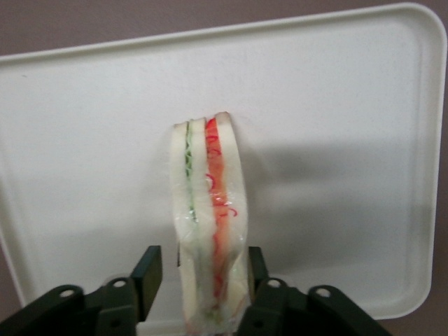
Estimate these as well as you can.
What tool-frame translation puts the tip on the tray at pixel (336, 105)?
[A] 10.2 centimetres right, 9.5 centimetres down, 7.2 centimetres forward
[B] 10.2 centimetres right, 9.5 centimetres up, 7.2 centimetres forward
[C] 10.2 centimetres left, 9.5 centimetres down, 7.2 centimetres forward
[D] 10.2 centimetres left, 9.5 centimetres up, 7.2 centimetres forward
[B] 10.2 centimetres right, 9.5 centimetres up, 7.2 centimetres forward
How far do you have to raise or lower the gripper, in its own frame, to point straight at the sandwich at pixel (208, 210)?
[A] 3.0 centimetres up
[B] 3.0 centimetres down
[A] 3.0 centimetres up
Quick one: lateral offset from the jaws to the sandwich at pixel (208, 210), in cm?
0.2 centimetres right
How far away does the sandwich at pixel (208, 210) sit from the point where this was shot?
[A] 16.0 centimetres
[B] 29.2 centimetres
[A] 16.0 centimetres
